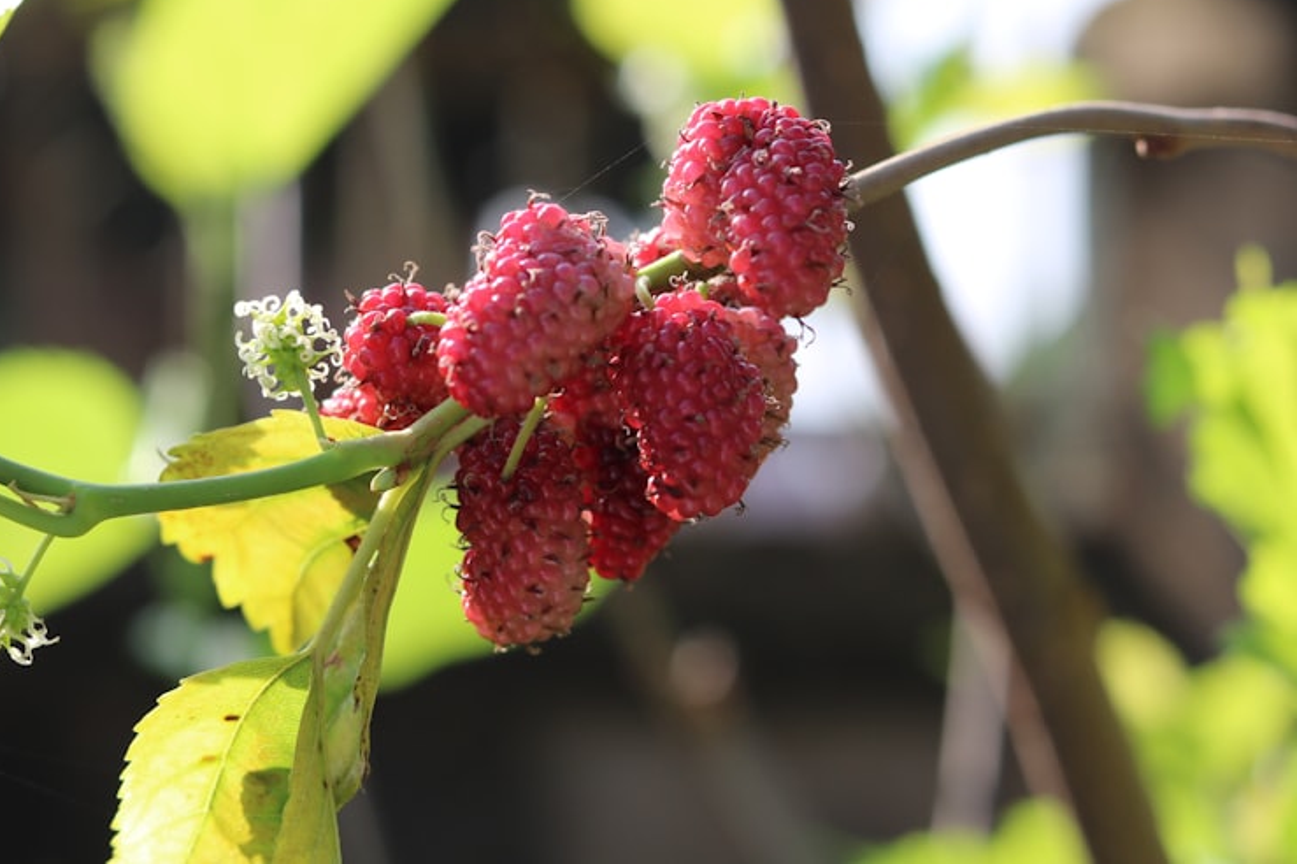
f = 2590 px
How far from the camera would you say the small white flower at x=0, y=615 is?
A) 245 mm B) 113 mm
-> A) 245 mm
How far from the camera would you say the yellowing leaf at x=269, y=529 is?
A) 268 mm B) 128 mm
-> A) 268 mm
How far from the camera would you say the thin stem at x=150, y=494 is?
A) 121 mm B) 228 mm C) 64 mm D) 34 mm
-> B) 228 mm
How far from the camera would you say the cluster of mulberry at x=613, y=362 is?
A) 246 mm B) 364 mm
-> A) 246 mm
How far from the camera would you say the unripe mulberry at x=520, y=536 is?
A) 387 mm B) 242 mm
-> B) 242 mm
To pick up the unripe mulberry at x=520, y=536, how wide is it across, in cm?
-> 1.2 cm.
